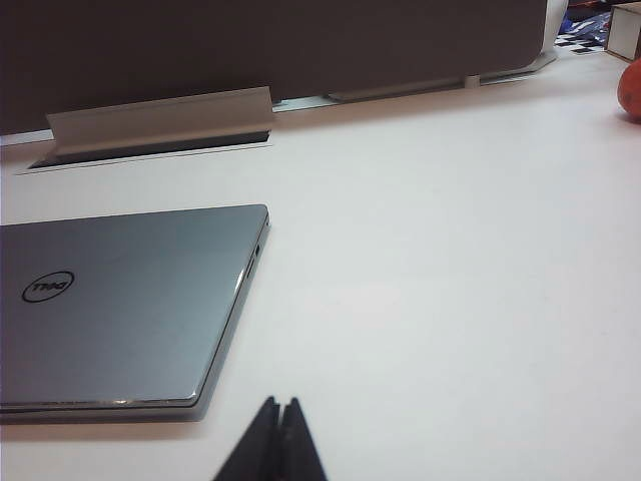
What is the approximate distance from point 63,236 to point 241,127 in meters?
0.36

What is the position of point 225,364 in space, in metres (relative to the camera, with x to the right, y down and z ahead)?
(-0.068, 0.084, 0.307)

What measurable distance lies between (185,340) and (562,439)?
22.7 centimetres

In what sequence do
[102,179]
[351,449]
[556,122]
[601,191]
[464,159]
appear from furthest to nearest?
[102,179], [556,122], [464,159], [601,191], [351,449]

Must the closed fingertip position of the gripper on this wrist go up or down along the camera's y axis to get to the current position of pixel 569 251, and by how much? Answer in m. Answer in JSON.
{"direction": "up", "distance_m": 0.028}

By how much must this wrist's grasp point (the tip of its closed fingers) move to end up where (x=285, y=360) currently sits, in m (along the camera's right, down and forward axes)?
(-0.018, 0.043, 0.206)

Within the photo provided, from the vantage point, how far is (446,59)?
0.71 m

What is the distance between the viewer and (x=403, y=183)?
492mm

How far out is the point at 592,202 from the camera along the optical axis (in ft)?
1.34

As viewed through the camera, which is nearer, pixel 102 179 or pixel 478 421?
pixel 478 421

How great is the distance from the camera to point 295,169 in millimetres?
564

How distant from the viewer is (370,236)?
413 mm

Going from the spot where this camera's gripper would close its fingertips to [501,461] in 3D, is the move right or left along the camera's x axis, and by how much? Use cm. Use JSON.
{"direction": "right", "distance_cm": 9.6}

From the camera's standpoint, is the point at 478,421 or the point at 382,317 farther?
the point at 382,317

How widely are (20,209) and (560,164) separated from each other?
25.15 inches

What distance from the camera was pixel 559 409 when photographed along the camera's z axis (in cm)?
24.6

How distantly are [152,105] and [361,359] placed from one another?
1.981 ft

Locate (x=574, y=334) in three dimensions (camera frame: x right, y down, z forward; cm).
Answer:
(15.6, 6.0, 28.8)

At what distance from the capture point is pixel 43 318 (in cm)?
34.2

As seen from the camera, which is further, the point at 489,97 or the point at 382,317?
the point at 489,97

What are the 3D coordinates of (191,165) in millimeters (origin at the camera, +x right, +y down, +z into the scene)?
(-184, -100, 623)

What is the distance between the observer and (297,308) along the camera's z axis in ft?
1.13

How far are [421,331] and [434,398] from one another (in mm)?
54

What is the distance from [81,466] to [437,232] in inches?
12.15

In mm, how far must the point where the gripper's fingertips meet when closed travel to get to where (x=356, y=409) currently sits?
180

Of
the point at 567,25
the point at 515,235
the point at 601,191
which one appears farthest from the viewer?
the point at 567,25

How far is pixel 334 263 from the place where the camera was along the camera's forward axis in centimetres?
38.7
